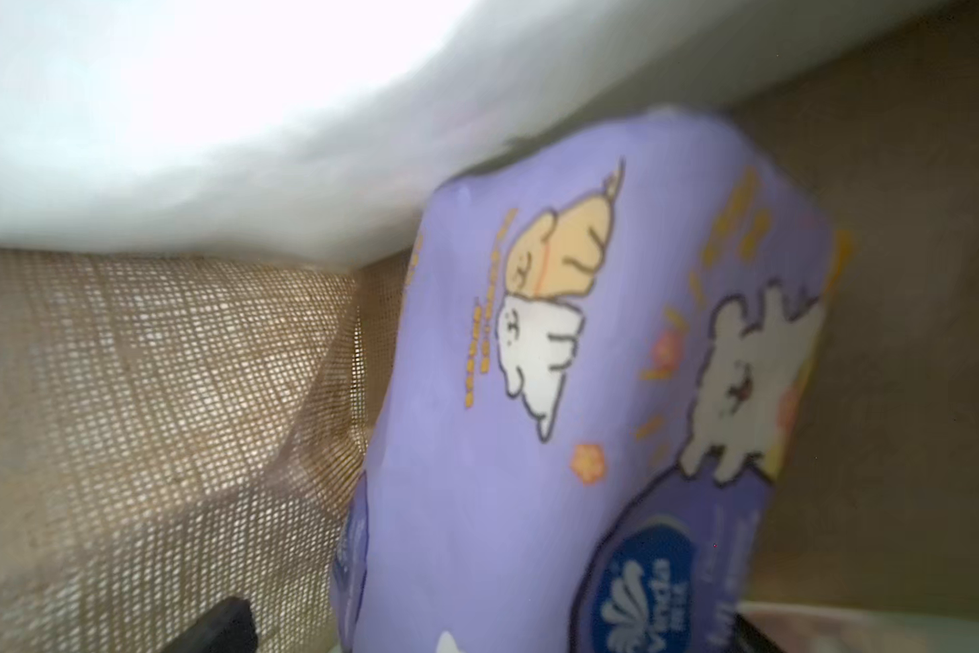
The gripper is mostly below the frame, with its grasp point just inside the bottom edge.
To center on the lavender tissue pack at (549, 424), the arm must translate right.
